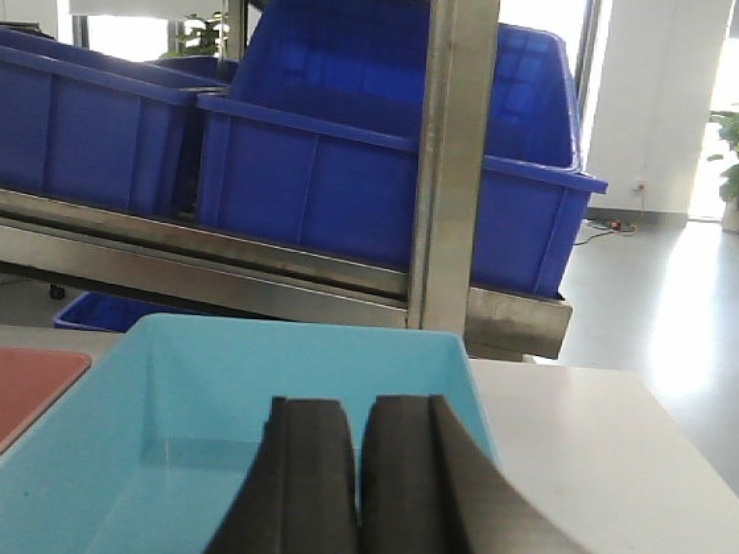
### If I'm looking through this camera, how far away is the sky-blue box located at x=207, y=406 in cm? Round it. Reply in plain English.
I'd say 50 cm.

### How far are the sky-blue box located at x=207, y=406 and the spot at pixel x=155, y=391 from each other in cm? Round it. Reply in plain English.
I get 4 cm.

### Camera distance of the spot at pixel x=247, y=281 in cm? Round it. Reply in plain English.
That's 73 cm.

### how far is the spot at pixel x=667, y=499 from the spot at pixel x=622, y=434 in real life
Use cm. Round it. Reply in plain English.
Approximately 9 cm.

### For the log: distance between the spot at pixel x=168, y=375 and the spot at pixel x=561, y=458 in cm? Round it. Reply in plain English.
~32 cm

